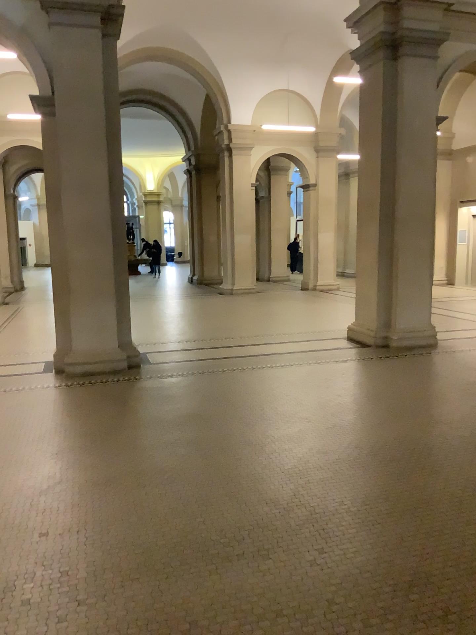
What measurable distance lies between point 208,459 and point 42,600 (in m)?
1.59

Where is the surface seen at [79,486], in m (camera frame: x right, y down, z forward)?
(-1.00, 1.11, 3.33)

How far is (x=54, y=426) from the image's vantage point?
14.4 ft

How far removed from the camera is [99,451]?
12.7ft

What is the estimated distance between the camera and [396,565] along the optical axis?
97.2 inches

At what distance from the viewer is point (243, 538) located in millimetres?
2711

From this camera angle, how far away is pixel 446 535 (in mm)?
2697

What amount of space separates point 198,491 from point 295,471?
2.20 feet

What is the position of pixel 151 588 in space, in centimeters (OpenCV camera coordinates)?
(-38, 124, 234)

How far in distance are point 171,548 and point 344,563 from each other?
2.80ft

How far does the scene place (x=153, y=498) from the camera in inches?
124

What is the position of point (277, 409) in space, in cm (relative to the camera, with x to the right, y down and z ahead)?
(37, 89, 473)

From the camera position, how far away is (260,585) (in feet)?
7.68

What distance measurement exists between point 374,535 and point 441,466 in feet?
3.37

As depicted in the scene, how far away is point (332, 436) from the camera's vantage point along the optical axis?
4066 millimetres

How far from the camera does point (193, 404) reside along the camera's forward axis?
4.91 m
